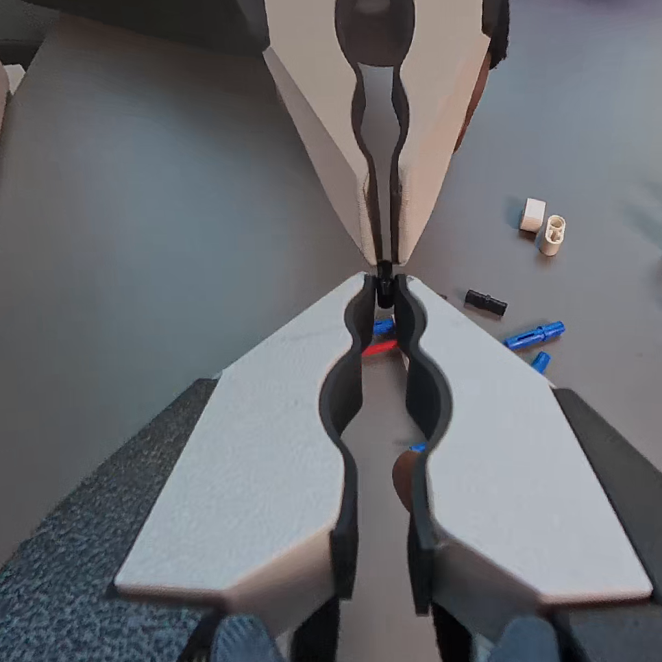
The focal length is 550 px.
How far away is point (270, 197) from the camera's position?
9.46 inches

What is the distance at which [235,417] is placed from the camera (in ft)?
0.296

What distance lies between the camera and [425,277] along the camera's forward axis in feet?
0.711

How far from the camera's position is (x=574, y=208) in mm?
230

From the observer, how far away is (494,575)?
6.5 centimetres

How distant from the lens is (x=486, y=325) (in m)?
0.205

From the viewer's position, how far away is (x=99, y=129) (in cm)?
26.4

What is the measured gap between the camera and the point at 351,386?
10.4cm
